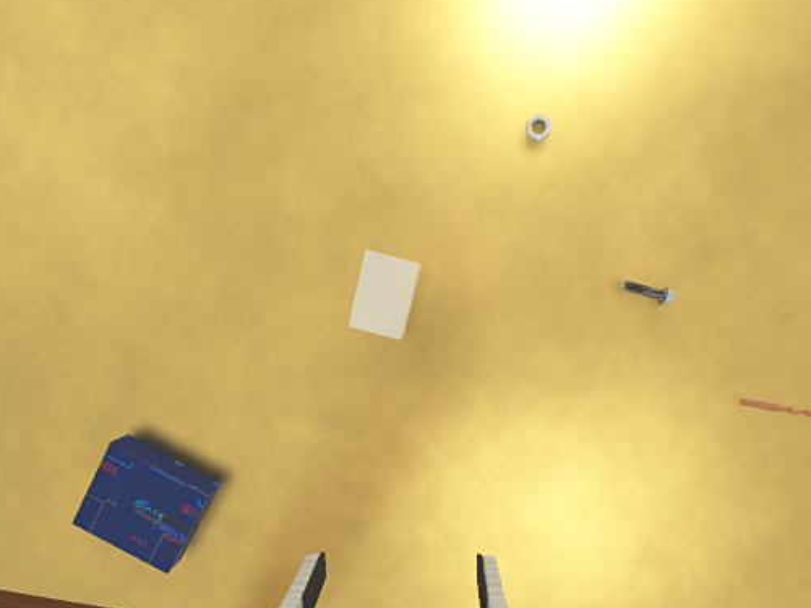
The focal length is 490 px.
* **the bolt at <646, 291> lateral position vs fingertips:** 16.9 cm to the right
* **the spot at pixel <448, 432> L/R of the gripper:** Right
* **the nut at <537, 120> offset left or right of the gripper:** 8.2 cm to the right
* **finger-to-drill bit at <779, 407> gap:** 38.2 cm
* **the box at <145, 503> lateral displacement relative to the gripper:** 23.5 cm to the left
